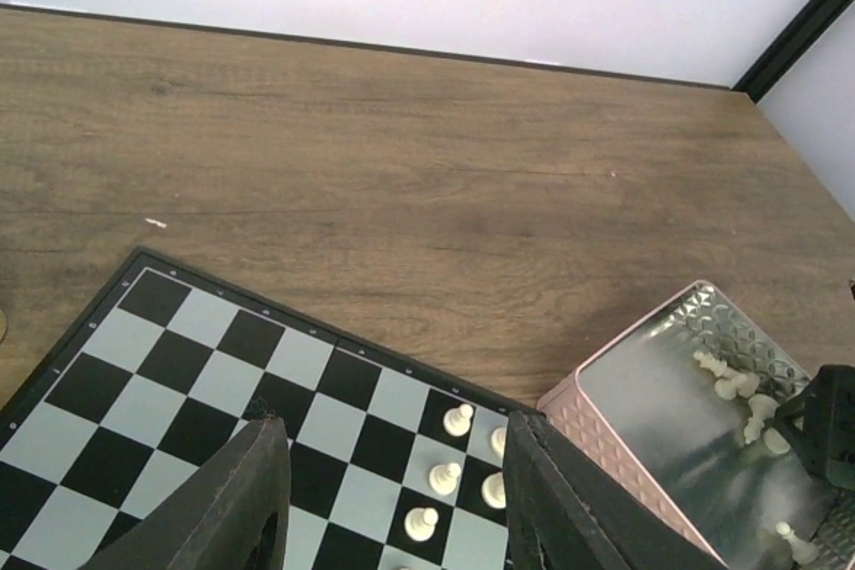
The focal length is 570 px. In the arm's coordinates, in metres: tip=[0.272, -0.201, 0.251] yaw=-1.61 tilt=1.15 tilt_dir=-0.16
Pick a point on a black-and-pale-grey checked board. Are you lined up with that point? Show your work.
Black-and-pale-grey checked board: at (176, 356)
Where the gripper would land, going straight down: below the picture
Gap right in the picture ≈ -0.069 m
Gap up in the picture ≈ 0.126 m
Picture right, in the arm's axes = (cos(yaw), sin(yaw)) = (cos(-1.61), sin(-1.61)) = (-0.039, -0.999)
Picture up, in the arm's axes = (-sin(yaw), cos(yaw)) = (0.999, -0.039)
Move = gap right × picture right + gap up × picture up = -0.069 × (-0.039, -0.999) + 0.126 × (0.999, -0.039) = (0.129, 0.064) m
New position = tip + move = (0.272, -0.201) + (0.129, 0.064) = (0.401, -0.137) m
Length of the move = √(0.129² + 0.064²) = 0.144 m
Lined up (within 0.02 m)? 0.144 ≥ 0.02, so no
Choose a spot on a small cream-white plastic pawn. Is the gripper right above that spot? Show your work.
Small cream-white plastic pawn: at (804, 551)
Where the gripper would land, going straight down: below the picture
Gap right in the picture ≈ 0.319 m
Gap up in the picture ≈ 0.045 m
Picture right, in the arm's axes = (cos(yaw), sin(yaw)) = (cos(-1.61), sin(-1.61)) = (-0.039, -0.999)
Picture up, in the arm's axes = (-sin(yaw), cos(yaw)) = (0.999, -0.039)
Move = gap right × picture right + gap up × picture up = 0.319 × (-0.039, -0.999) + 0.045 × (0.999, -0.039) = (0.033, -0.320) m
New position = tip + move = (0.272, -0.201) + (0.033, -0.320) = (0.305, -0.521) m
Length of the move = √(0.033² + (-0.320)²) = 0.322 m
Lined up (within 0.02 m)? 0.322 ≥ 0.02, so no
